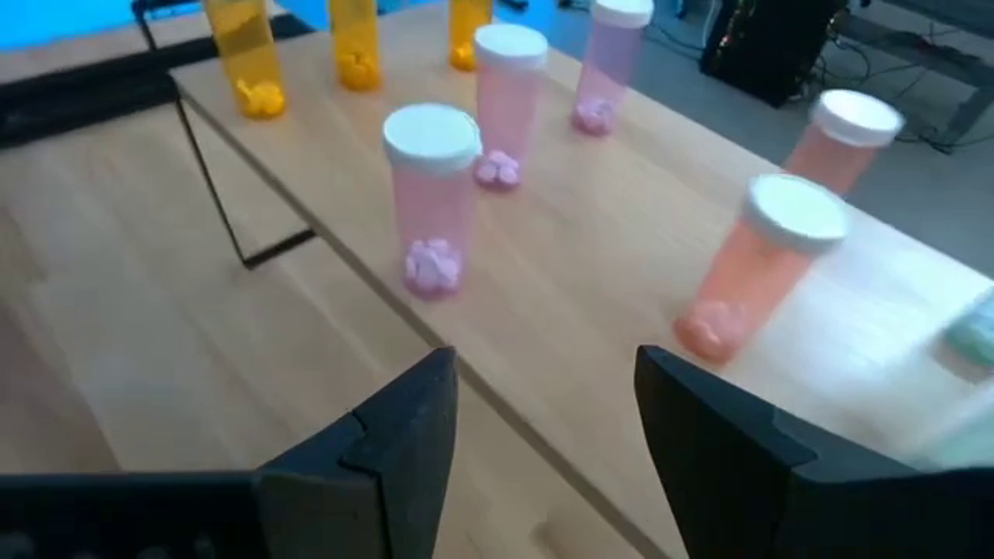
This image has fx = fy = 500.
> Sideways adjustment for the white-capped pink bottle located at (x=508, y=45) in centimetres?
Left 1.0 centimeters
> My fingers need to get to the reddish bottle located at (x=858, y=123). Left or right, up or down, forward or back, by how much each?
1. right 10.6 centimeters, up 4.6 centimeters and forward 7.8 centimeters
2. left 10.6 centimeters, down 4.6 centimeters and forward 7.8 centimeters
3. left 10.6 centimeters, up 4.6 centimeters and forward 7.8 centimeters
4. right 10.6 centimeters, down 4.6 centimeters and forward 7.8 centimeters
1
> How far vertically does the white-capped pink bottle located at (x=508, y=45) sit from the gripper's forward line, in the gripper's own frame?
1. down 7.1 centimeters
2. up 7.1 centimeters
2
> if the hand moves 5.2 centimeters straight ahead, does it still fall short of the white-capped pink bottle located at (x=508, y=45)
1. No
2. Yes
2
